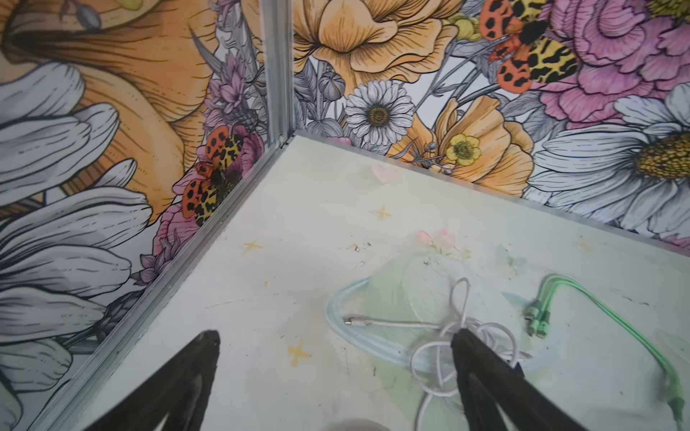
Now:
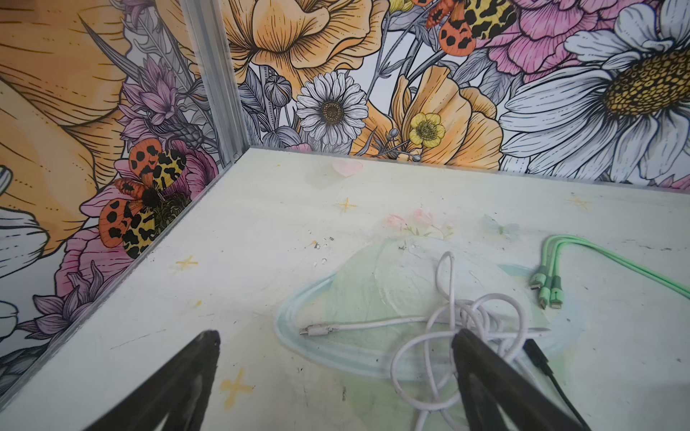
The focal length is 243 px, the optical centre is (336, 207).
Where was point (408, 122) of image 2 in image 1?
[448, 139]
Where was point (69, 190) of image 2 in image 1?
[167, 174]
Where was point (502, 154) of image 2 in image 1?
[528, 185]
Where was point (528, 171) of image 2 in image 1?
[547, 204]
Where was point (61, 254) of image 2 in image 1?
[158, 223]
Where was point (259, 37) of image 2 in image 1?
[325, 34]
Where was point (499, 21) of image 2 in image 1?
[559, 69]
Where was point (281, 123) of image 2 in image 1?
[328, 115]
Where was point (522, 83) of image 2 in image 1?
[564, 128]
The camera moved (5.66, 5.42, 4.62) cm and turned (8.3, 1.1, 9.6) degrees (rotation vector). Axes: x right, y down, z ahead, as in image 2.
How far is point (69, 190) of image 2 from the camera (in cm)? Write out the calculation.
Match in image 1: (167, 174)
Lens distortion: small
Without the rotation = (167, 174) rotated by (-8.3, -1.1, -9.6) degrees = (160, 238)
Shift in x = 160 − 69 = 91 px
Pixels from centre = 160 − 336 = -176 px
Depth = (focal length × move right − pixels from centre × move ahead) / shift = (243 × 5.66 − (-176) × 4.62) / 91 = (1375.38 − (-813.12)) / 91 = 2188.5 / 91 = 24.0 cm
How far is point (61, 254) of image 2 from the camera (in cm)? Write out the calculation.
Match in image 1: (158, 223)
Lens distortion: small
Without the rotation = (158, 223) rotated by (-8.3, -1.1, -9.6) degrees = (154, 291)
Shift in x = 154 − 61 = 93 px
Pixels from centre = 154 − 336 = -182 px
Depth = (focal length × move right − pixels from centre × move ahead) / shift = (243 × 5.66 − (-182) × 4.62) / 93 = (1375.38 − (-840.84)) / 93 = 2216.22 / 93 = 23.8 cm
